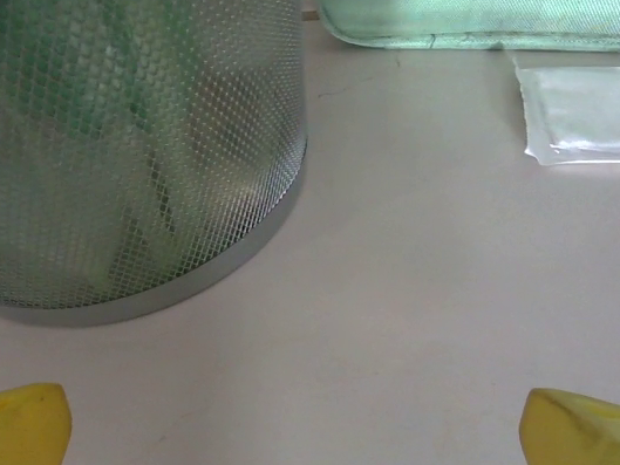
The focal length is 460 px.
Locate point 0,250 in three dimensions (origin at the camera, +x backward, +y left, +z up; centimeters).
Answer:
(-15.9, 11.1, -0.6)

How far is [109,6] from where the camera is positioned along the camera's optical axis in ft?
0.381

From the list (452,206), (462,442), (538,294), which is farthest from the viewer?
(452,206)

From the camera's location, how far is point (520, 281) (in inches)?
7.82

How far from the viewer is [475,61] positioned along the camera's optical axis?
320mm

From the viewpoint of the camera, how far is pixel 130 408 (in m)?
0.173

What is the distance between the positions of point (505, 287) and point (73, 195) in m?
0.172

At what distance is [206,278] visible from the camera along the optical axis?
204mm

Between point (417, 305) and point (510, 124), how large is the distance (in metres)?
0.139

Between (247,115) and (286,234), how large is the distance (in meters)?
0.068

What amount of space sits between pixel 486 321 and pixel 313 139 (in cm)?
14.9

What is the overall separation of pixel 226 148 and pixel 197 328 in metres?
0.078

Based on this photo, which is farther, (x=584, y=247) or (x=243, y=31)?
(x=584, y=247)

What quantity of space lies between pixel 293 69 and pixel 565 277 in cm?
14.7

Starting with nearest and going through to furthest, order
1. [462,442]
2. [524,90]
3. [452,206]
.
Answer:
[462,442], [452,206], [524,90]

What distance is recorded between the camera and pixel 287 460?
0.513ft

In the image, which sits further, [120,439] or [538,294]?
[538,294]

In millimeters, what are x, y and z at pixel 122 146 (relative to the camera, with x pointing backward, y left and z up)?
(-143, 59, 27)

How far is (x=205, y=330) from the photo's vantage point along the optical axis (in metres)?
0.194

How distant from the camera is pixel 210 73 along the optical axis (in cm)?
15.4

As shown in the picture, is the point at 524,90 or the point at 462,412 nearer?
the point at 462,412

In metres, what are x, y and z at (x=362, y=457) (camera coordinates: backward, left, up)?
(-0.155, -0.018, -0.077)

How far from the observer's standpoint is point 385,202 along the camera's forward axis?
237 millimetres
